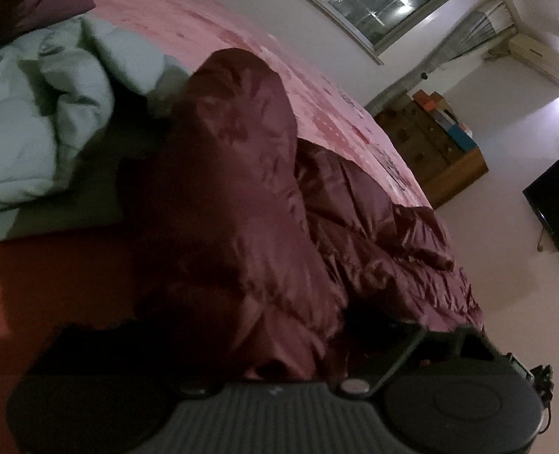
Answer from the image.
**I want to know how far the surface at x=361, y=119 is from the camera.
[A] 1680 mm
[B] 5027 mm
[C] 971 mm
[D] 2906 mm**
C

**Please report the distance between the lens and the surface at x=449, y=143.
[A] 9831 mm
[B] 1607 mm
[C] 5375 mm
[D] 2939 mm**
B

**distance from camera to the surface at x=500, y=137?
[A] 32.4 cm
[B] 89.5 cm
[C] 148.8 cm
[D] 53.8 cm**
C

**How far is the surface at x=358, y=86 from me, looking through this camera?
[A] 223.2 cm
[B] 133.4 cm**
A

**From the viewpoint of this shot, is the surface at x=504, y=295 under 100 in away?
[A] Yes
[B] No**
A

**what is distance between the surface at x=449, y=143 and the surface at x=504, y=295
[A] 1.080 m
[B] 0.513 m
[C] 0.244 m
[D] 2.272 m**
A

